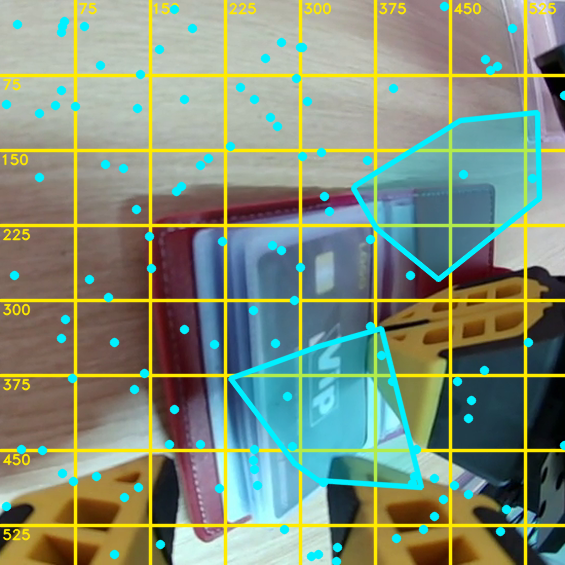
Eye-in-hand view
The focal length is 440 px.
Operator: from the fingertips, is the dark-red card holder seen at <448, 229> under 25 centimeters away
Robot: Yes
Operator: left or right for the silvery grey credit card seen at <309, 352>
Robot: Right
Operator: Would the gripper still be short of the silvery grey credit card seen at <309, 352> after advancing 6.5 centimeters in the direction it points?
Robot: No
